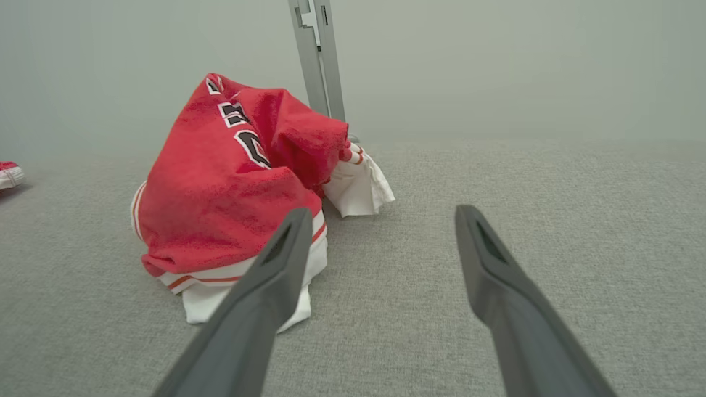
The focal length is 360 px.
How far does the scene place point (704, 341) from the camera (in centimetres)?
18.0

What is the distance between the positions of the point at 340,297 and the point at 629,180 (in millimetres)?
286

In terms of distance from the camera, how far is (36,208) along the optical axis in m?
0.40

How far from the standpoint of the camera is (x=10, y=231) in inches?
14.22

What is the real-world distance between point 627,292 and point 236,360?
0.798 feet

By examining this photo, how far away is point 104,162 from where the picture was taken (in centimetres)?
48.1

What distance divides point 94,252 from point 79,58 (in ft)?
2.31

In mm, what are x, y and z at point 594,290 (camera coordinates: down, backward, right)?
(58, -217, 151)

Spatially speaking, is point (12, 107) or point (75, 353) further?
point (12, 107)

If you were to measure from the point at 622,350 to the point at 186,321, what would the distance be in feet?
0.85

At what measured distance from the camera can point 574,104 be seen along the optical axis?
67.7cm

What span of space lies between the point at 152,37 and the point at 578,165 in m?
0.81

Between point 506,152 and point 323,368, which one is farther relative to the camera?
point 506,152

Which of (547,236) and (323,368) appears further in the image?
(547,236)

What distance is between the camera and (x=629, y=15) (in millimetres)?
578

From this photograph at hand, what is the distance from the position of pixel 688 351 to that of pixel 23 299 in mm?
440

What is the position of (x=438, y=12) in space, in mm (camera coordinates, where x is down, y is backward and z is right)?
(-335, -628, 155)

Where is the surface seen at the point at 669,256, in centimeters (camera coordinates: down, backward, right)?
(4.0, -23.1, 21.7)

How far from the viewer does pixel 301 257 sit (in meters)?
0.10

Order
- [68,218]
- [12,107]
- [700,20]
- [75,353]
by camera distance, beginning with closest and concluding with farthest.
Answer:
[75,353] → [68,218] → [700,20] → [12,107]

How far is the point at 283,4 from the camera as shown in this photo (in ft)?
2.18

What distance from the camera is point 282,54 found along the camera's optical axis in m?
0.72

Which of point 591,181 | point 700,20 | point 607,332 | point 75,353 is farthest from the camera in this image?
point 700,20
